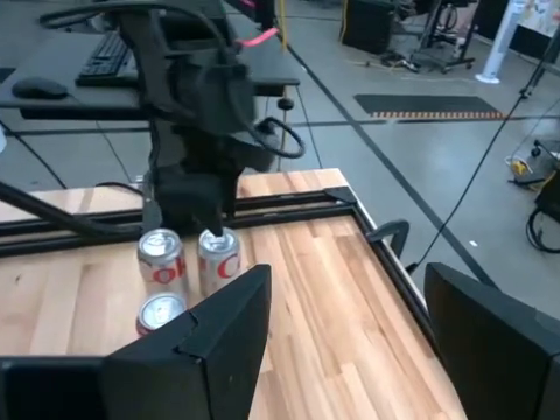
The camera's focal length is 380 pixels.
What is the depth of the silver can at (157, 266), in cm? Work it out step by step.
Actual span: about 6.1 cm
Edge pixels: (140, 270), (184, 262)
Span in the image = sqrt((184 - 140)^2 + (270 - 262)^2) = 45 px
Depth = focal length * actual span / span in the image = 380 * 6.1 / 45 = 51.5 cm
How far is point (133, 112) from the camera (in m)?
0.988
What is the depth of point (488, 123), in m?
3.536
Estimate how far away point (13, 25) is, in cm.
363.4
